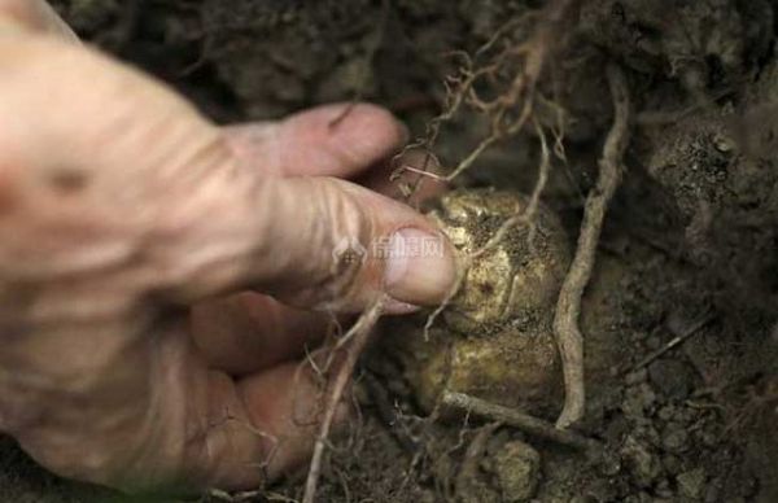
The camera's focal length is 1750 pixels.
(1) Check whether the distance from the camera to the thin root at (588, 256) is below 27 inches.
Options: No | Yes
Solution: Yes
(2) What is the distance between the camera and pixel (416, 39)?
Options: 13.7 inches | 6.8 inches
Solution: 13.7 inches
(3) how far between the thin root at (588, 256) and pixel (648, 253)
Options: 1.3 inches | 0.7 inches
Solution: 0.7 inches
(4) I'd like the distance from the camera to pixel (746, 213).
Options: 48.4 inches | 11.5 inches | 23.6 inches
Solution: 11.5 inches
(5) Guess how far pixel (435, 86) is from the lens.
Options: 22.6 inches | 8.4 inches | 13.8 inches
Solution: 13.8 inches
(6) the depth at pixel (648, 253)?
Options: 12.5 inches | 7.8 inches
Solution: 12.5 inches
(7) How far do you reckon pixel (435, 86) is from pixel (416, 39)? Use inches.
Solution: 0.4 inches
